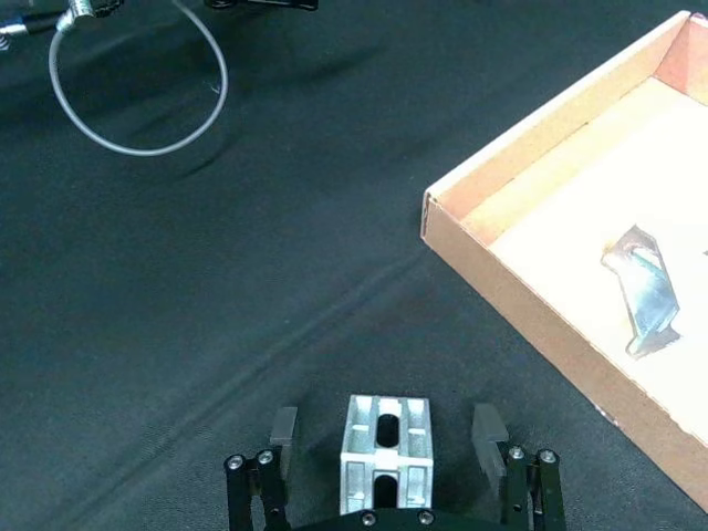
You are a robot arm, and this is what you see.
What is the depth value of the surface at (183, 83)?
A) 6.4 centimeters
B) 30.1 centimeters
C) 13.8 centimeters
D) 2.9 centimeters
B
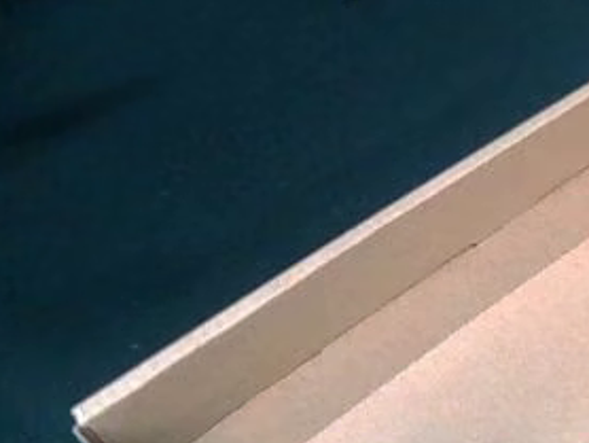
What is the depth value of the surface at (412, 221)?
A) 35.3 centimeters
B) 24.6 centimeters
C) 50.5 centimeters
B
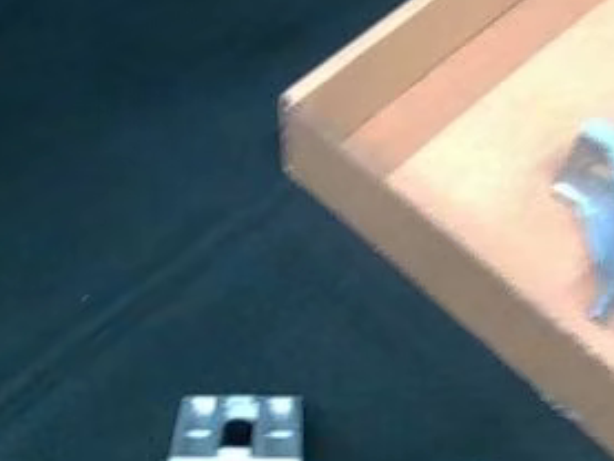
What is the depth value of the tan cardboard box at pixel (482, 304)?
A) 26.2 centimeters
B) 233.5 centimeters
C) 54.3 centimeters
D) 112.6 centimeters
A
